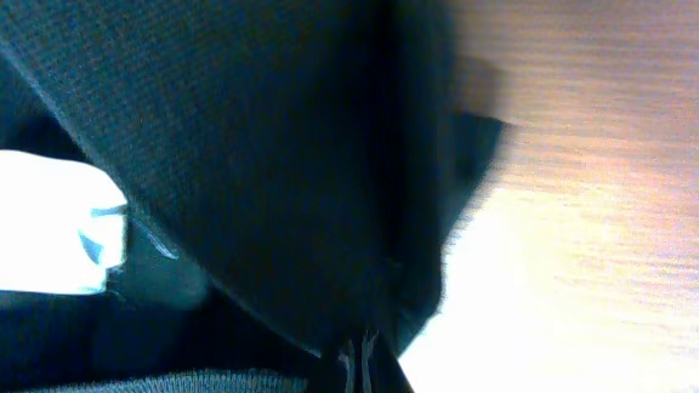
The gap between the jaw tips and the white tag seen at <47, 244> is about 6.2 in.
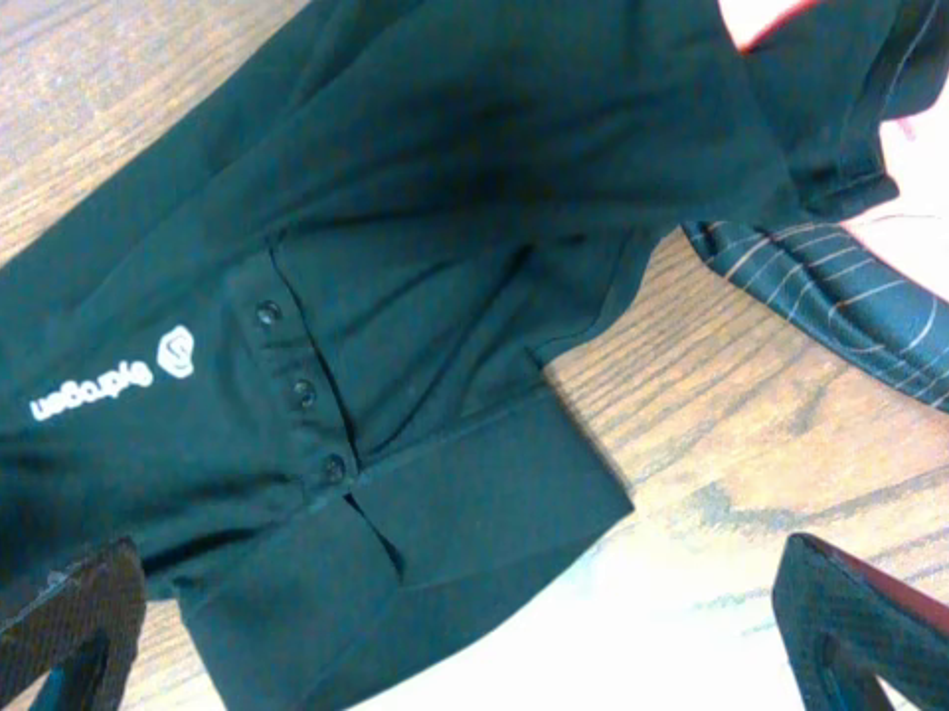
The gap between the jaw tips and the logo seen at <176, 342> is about 10.4 in.
